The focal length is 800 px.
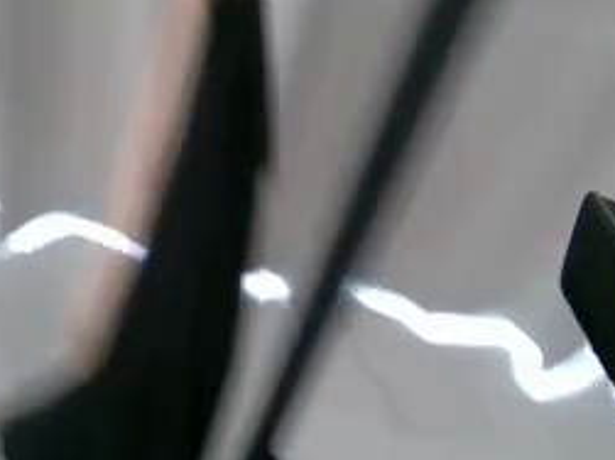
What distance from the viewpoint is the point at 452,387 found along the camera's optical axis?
1.470 metres

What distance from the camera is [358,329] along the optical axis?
1463mm

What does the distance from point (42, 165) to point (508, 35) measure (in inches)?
30.91

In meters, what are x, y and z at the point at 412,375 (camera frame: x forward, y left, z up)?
(1.457, -0.183, -0.262)

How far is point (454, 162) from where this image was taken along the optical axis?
1217 millimetres

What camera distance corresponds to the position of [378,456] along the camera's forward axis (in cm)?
134.0

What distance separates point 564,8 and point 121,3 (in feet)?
1.896

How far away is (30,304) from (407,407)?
68.3 cm

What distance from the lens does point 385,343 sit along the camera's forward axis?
4.840 feet

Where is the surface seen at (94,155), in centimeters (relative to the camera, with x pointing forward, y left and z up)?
(131.1, 36.5, 12.8)

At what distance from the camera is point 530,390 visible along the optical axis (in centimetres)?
151.3

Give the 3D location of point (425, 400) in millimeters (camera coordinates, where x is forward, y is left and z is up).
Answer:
(1438, -202, -302)

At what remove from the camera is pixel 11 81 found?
3.966 ft

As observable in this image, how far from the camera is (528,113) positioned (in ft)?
3.709

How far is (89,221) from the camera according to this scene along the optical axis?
1.416 m
